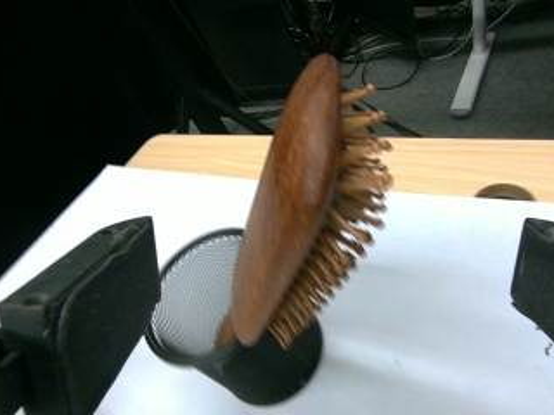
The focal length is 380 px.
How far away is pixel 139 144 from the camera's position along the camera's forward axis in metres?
1.54

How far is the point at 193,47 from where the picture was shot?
4.721 feet

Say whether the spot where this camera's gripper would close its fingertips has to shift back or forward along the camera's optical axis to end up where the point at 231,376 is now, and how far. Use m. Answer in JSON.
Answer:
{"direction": "forward", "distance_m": 0.108}

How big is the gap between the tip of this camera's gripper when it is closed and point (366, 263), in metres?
0.21

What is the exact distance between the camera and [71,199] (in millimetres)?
1344

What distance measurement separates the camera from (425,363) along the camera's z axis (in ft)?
0.79

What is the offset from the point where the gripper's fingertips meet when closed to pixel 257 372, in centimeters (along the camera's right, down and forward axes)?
(-2.7, 9.2, 11.4)

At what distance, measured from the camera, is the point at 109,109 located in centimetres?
139.7

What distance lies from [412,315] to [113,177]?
470 millimetres

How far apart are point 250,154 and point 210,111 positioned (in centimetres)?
114.5

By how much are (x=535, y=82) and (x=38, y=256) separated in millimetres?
1485

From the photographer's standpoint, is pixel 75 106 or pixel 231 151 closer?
pixel 231 151

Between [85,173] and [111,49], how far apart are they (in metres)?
0.45

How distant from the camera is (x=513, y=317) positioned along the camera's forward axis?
0.24m

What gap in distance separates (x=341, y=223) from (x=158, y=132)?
1.61m

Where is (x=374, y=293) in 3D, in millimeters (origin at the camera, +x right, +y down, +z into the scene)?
(76, 66, 287)

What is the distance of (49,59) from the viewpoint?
119.7 cm

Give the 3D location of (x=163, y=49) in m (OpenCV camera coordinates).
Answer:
(-0.399, -0.562, 1.357)

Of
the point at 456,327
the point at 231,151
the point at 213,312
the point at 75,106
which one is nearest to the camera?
the point at 456,327

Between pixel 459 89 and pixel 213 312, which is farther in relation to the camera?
pixel 459 89

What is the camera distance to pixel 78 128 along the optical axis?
1.31 meters

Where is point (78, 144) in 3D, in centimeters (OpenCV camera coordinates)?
(-67.4, -21.6, 132.5)

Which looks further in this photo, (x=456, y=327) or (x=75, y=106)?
(x=75, y=106)

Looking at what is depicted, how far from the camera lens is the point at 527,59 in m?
1.31

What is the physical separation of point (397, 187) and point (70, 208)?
1.490 ft

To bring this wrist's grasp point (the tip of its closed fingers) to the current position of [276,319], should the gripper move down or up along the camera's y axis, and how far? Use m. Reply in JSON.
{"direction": "down", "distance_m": 0.040}

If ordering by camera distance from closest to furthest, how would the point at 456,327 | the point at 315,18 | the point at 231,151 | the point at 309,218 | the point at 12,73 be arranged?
the point at 309,218, the point at 456,327, the point at 231,151, the point at 12,73, the point at 315,18
